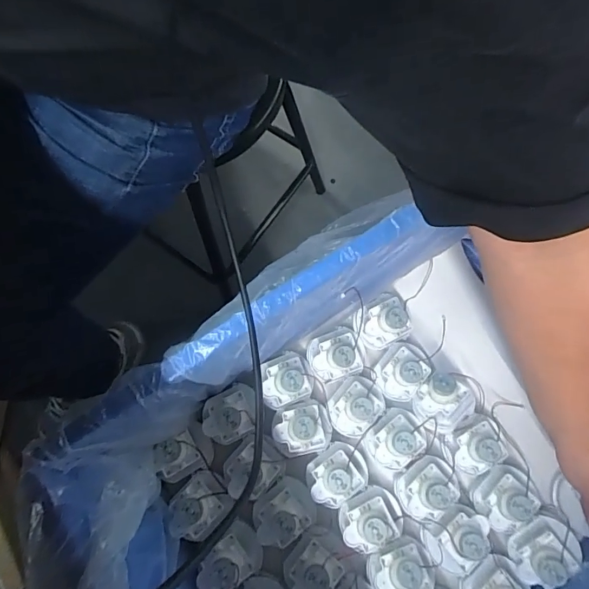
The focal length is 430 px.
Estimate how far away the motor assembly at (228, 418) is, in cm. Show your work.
Endpoints: (228, 388), (228, 445)
Physical size ~ 6.4 cm
Size in the image = 445 - 388 = 57 px
Distance = focal length * physical size / size in the image = 430 * 6.4 / 57 = 48.3 cm
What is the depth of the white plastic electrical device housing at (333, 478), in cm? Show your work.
Endpoints: (310, 494), (362, 456)
Physical size ~ 7.1 cm
Size in the image = sqrt((362 - 310)**2 + (494 - 456)**2) = 64 px
Distance = focal length * physical size / size in the image = 430 * 7.1 / 64 = 47.7 cm
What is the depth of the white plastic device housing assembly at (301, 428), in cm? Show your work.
Endpoints: (271, 428), (332, 428)
Physical size ~ 6.9 cm
Size in the image = 332 - 271 = 61 px
Distance = focal length * physical size / size in the image = 430 * 6.9 / 61 = 48.6 cm
